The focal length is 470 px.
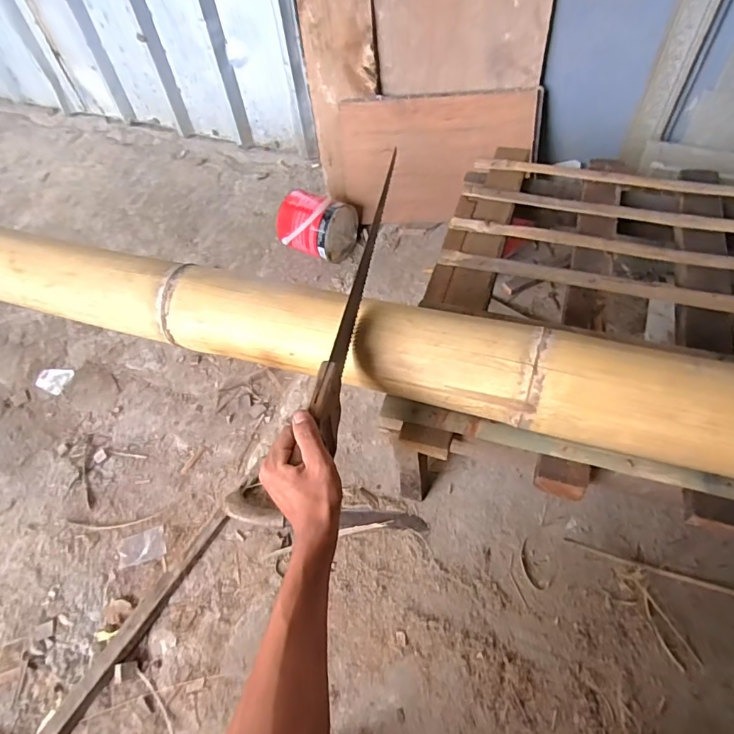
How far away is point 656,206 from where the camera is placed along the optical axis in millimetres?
792

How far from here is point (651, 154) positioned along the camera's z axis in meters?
1.017

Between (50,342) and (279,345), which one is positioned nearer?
(279,345)

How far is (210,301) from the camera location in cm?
60.9

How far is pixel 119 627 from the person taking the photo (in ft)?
2.632

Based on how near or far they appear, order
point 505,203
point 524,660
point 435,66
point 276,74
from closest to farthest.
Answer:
point 524,660 → point 505,203 → point 435,66 → point 276,74

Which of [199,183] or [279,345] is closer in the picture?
[279,345]

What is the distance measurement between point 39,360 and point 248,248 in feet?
1.963

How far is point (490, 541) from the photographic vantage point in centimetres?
79.8

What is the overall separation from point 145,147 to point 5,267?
1.217 meters

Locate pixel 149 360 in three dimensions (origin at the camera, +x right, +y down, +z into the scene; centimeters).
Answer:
(-52.4, -1.4, 115.5)

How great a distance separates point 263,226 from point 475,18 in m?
0.743

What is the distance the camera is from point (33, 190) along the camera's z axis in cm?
164.0

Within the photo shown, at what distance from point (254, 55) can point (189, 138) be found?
1.496 feet

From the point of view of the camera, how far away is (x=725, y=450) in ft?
1.440

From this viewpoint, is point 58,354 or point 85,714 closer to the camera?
point 85,714

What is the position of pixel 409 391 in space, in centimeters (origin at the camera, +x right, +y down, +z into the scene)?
(5.1, 3.0, 54.7)

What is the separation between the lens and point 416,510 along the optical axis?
2.750 ft

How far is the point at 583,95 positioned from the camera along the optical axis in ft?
3.502

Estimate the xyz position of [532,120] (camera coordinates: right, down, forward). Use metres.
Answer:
(0.385, -0.571, 1.094)

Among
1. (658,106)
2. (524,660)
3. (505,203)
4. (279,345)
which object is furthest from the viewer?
(658,106)

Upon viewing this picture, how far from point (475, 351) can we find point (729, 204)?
582 millimetres

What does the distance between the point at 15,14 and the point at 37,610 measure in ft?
6.155
